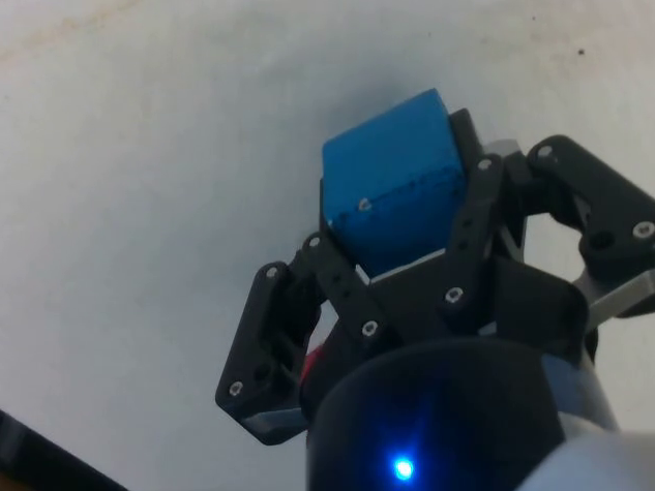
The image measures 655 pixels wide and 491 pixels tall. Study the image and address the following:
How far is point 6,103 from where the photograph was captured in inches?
13.83

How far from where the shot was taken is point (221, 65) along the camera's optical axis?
327 mm

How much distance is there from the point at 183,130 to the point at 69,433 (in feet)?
1.309

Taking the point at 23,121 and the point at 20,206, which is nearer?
the point at 23,121

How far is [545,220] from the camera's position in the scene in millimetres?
389

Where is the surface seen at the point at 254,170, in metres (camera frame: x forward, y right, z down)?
(0.373, -0.043, -0.045)

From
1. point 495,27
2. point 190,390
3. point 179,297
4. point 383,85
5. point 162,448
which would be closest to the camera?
point 495,27

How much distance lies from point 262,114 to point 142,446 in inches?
16.49

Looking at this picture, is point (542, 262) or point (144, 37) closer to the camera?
point (144, 37)

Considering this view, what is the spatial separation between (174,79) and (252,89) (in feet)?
0.136

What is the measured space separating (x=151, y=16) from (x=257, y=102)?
2.61 inches

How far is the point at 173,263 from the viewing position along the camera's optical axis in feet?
1.429

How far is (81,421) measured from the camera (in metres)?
0.599

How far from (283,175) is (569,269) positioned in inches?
7.82

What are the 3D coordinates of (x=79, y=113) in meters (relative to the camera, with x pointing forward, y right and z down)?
(0.353, -0.137, -0.073)

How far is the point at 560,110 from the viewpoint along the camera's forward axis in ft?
1.094

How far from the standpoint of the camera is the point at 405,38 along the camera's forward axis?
31.1 cm

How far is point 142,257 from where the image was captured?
0.433 m

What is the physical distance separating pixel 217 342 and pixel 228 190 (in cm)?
15.9

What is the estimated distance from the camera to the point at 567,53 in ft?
1.022

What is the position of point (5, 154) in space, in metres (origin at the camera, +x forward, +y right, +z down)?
(0.377, -0.190, -0.054)

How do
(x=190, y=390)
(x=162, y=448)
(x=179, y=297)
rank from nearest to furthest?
(x=179, y=297) → (x=190, y=390) → (x=162, y=448)

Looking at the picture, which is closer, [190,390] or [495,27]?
[495,27]
